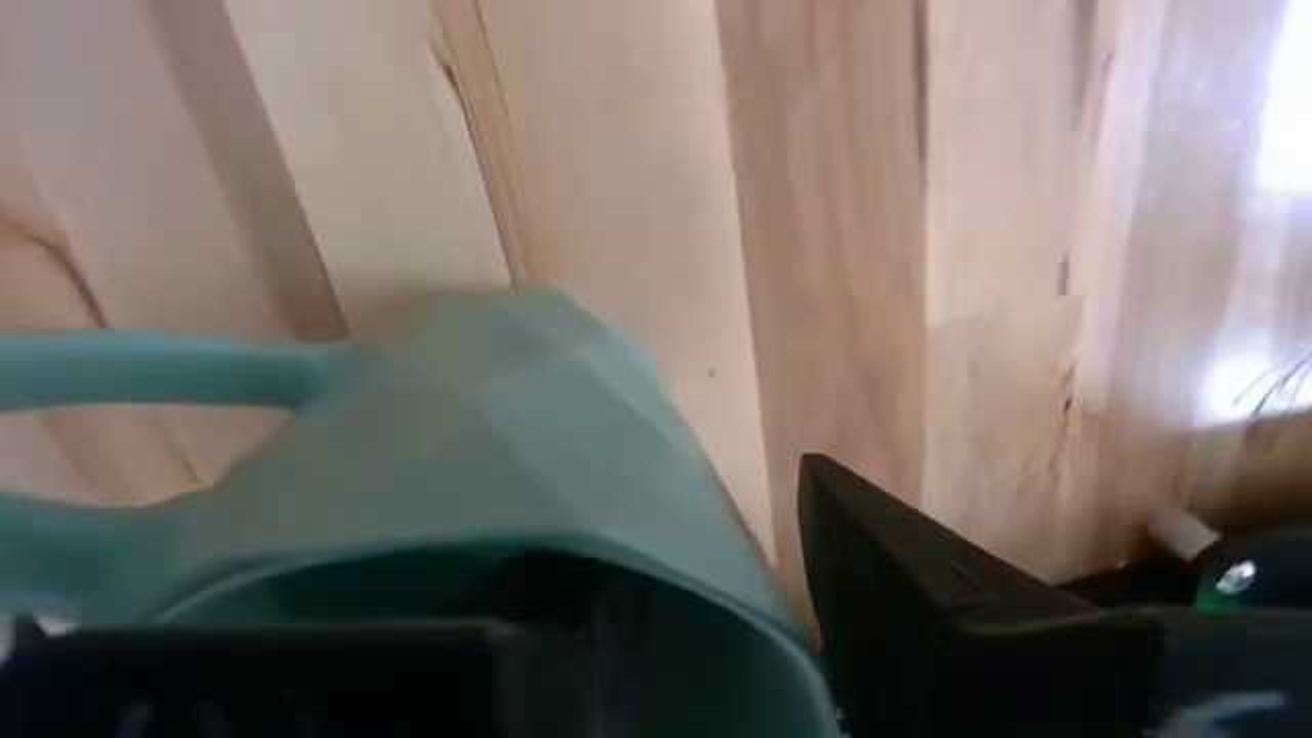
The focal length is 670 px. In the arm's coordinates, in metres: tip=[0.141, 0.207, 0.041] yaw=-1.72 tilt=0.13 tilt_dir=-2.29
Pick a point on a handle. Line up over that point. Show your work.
Handle: pixel (66, 367)
Spot straight below the gripper: (685, 353)
Offset right in the image: about -0.128 m
Offset up in the image: about 0.007 m, ignoring height (the point only appears below the landing spot because of the viewpoint)
Image right, in the arm's axes = (cos(yaw), sin(yaw)) = (cos(-1.72), sin(-1.72)) = (-0.149, -0.989)
Image up, in the arm's axes = (-sin(yaw), cos(yaw)) = (0.989, -0.149)
Move = offset right * image right + offset up * image up = -0.128 * (-0.149, -0.989) + 0.007 * (0.989, -0.149) = (0.026, 0.126) m
Target = tip + move = (0.141, 0.207) + (0.026, 0.126) = (0.167, 0.333) m
Length of the move = sqrt(0.026^2 + 0.126^2) = 0.129 m
Lined up before moving (within 0.02 m)? 0.129 >= 0.02, so no
